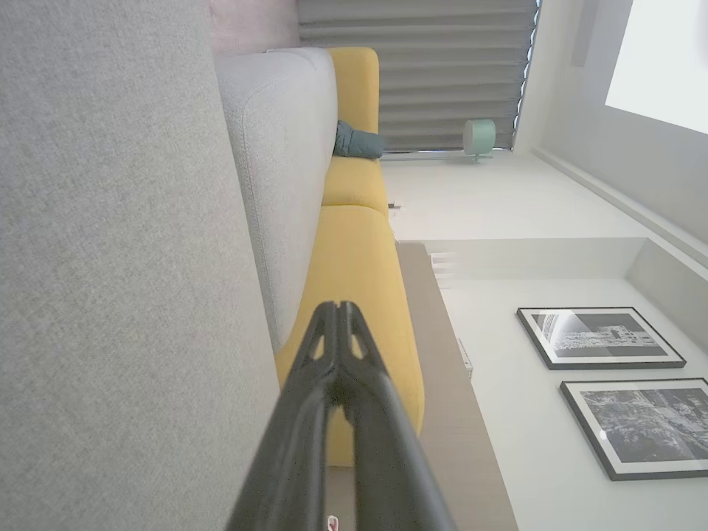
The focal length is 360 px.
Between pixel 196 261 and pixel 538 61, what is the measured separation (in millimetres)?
4038

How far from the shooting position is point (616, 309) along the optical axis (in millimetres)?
1972

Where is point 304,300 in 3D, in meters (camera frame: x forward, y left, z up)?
(1.047, 0.144, -0.103)

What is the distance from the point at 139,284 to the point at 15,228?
0.077 metres

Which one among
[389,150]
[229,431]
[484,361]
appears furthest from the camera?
[389,150]

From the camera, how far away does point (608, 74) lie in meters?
2.777

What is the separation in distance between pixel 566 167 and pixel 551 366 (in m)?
2.210

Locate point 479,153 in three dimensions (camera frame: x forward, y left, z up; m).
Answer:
(3.315, -1.111, 1.002)

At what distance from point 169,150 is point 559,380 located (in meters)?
1.789

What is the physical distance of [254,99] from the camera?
0.608 metres

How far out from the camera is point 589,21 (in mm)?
2987

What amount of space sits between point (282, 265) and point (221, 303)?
0.409m

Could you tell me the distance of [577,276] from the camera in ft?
7.382

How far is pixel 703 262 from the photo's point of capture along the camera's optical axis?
73.66 inches

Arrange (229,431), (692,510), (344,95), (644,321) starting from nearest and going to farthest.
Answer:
(229,431) → (692,510) → (644,321) → (344,95)

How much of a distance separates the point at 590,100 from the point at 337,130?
7.042 feet

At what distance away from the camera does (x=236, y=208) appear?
390mm

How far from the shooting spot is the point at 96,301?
0.548 feet

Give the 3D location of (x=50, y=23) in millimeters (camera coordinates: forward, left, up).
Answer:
(145, 129, 104)

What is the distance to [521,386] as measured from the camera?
155.1 centimetres

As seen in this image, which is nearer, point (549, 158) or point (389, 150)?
point (549, 158)

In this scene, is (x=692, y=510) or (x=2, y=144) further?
(x=692, y=510)

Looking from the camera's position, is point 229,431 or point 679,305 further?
point 679,305
